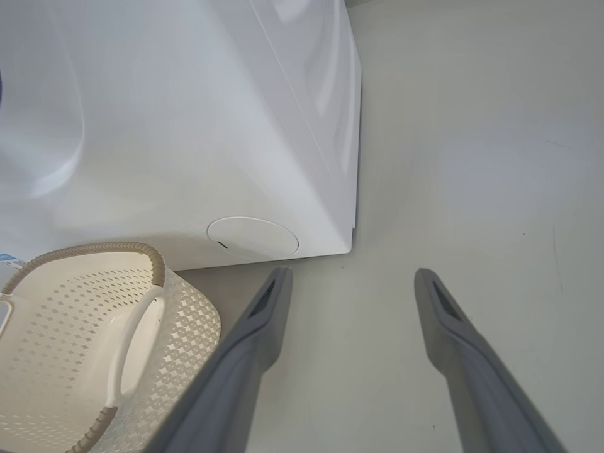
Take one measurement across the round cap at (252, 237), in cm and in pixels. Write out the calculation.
True size ≈ 10.5 cm
Edges: (207, 230), (297, 245)
Size in pixels = √((297 − 207)² + (245 − 230)²) = 91 px
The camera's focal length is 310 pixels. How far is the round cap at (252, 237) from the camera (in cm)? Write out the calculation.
Depth = focal length × true size ÷ size in pixels = 310 × 10.5 ÷ 91 = 35.8 cm
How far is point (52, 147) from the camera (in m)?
0.269
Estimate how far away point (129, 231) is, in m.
0.361
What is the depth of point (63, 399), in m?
0.410
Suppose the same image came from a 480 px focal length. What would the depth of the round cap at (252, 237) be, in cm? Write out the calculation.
Depth = focal length × true size ÷ size in pixels = 480 × 10.5 ÷ 91 = 55.4 cm
